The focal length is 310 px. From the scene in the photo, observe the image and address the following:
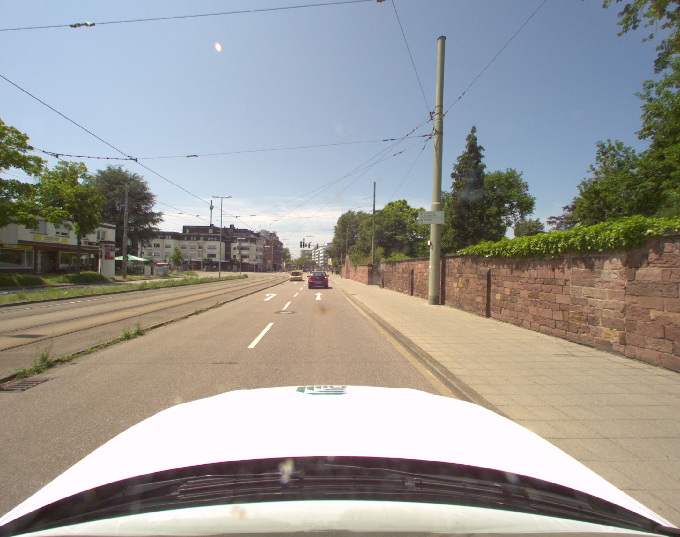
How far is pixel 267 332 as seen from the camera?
23.3 ft

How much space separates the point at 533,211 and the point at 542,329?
45551mm

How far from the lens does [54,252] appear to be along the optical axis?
33539 millimetres

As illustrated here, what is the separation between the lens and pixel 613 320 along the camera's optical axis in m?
5.51

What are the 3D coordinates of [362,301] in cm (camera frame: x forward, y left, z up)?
(1313, -89, -138)

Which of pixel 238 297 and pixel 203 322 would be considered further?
pixel 238 297

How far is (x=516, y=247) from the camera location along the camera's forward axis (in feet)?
25.5

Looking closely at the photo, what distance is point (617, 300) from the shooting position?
17.8ft

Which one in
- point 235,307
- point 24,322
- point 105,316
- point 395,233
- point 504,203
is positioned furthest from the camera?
point 395,233

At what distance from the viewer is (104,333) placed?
22.0 feet

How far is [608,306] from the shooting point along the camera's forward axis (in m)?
5.58

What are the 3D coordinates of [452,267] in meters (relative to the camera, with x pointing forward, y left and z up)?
(11.73, -4.08, 0.02)

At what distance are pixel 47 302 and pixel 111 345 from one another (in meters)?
9.29

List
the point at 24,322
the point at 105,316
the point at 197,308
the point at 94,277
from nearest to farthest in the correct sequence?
1. the point at 24,322
2. the point at 105,316
3. the point at 197,308
4. the point at 94,277

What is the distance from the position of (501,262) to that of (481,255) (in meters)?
1.07

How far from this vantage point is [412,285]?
54.4 ft

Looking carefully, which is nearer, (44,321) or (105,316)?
(44,321)

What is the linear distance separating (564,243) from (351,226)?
57.9 meters

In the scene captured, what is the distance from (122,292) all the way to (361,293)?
44.4ft

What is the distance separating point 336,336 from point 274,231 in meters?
28.2

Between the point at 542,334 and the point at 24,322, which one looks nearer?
the point at 542,334

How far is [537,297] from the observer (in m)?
7.33

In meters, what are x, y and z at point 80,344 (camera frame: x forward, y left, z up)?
(5.59, 5.02, -1.44)
